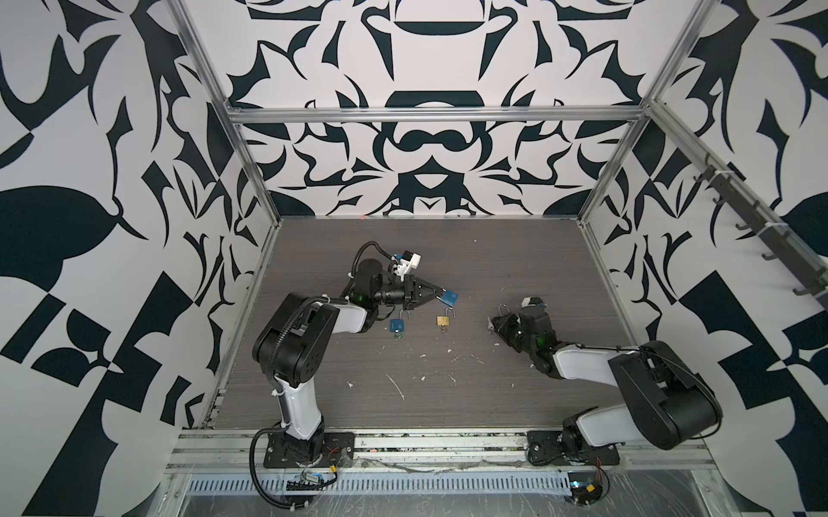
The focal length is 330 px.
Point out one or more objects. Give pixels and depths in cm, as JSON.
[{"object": "brass padlock with key", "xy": [443, 322], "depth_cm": 96.5}, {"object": "white slotted cable duct", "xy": [383, 483], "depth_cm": 71.6}, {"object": "aluminium frame horizontal bar", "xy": [625, 113], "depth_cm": 96.5}, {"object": "aluminium base rail", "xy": [373, 450], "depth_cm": 76.6}, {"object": "black hook rack", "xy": [815, 277], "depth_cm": 51.2}]
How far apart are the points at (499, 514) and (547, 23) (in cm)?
112.4
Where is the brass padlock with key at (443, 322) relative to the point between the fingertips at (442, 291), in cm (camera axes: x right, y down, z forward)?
1.3, 10.8, 12.3
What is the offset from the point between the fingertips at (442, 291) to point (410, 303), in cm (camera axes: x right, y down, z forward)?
-8.1, 2.6, -2.3
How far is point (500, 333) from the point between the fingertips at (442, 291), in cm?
18.5
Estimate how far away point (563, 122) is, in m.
0.99
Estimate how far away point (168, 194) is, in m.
0.73
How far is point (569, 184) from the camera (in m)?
1.17
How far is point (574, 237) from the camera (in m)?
1.23
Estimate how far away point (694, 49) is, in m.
0.81
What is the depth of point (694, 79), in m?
0.80
